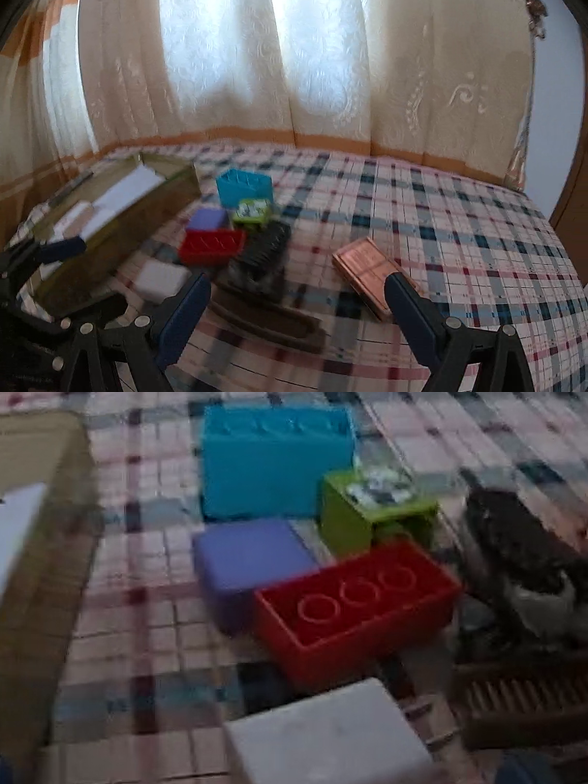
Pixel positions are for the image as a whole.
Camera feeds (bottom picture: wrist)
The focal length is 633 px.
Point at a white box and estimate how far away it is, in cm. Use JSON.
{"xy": [329, 778], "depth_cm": 15.3}
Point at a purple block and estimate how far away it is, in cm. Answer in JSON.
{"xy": [256, 566], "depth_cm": 22.2}
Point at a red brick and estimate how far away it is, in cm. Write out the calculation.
Position in the image: (360, 607)
Edges: (338, 561), (375, 662)
Size in pixels = sqrt((375 - 338)^2 + (662 - 561)^2) = 108 px
Physical size: about 3.7 cm
Distance from the camera = focal length * physical size / size in pixels = 633 * 3.7 / 108 = 21.7 cm
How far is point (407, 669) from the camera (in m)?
0.208
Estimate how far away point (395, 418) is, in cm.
35.5
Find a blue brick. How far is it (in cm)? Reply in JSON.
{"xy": [277, 463], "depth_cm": 25.7}
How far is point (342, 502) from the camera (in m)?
0.238
